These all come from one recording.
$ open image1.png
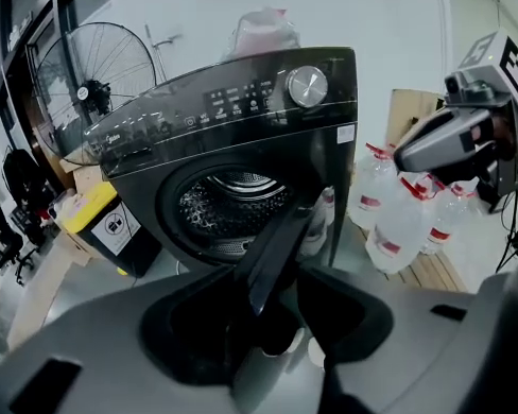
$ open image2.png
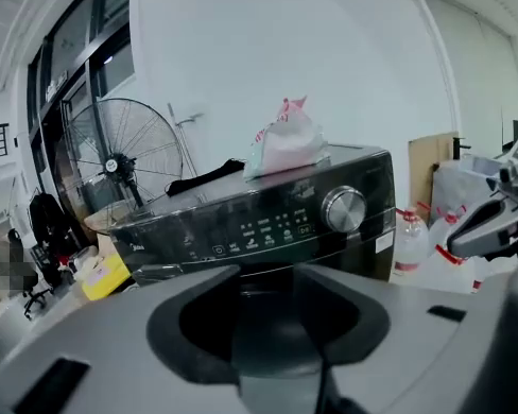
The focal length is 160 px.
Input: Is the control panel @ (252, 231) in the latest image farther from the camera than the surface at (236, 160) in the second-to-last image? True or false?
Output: false
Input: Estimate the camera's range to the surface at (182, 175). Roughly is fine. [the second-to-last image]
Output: 32 cm
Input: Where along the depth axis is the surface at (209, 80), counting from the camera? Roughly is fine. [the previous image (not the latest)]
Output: 20 cm
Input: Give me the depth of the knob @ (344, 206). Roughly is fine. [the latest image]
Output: 20 cm
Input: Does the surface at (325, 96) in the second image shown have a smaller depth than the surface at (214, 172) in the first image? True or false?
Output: false
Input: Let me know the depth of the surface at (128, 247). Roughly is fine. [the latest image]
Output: 30 cm
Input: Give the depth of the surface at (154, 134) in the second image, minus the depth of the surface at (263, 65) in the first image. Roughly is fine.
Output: 72 cm
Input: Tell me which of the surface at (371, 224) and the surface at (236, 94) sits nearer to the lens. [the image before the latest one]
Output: the surface at (236, 94)
